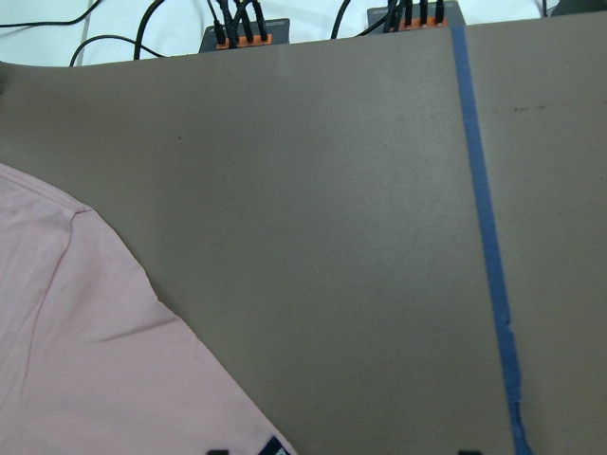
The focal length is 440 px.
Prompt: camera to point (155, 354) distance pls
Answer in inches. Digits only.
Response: 11.1

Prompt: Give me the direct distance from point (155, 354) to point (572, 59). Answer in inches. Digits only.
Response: 14.1

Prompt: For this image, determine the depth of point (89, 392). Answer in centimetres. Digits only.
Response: 27.8

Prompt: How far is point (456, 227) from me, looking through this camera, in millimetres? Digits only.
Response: 287

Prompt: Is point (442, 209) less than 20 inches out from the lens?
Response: Yes

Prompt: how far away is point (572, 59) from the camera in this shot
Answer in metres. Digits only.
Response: 0.319

